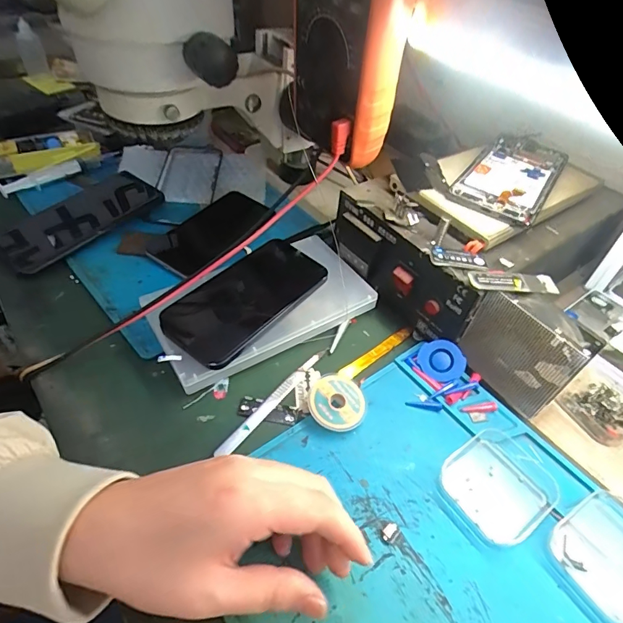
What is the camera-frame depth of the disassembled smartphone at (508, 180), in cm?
40.0
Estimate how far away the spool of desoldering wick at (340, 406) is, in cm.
33.1
